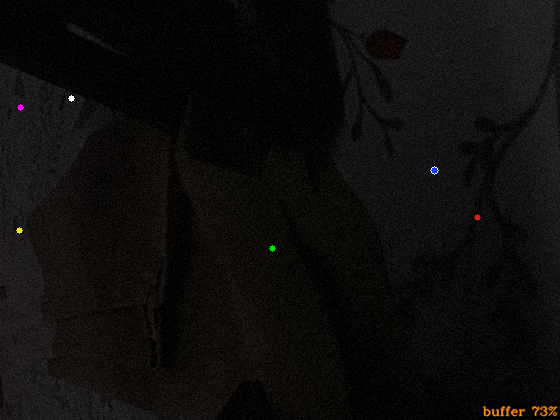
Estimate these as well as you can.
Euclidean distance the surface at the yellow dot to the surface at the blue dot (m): 0.258
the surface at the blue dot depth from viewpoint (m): 0.096
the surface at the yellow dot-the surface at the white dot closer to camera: surface at the white dot
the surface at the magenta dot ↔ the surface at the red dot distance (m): 0.289
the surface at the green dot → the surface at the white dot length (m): 0.170
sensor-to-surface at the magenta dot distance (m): 0.282
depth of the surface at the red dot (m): 0.090
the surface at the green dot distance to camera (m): 0.097
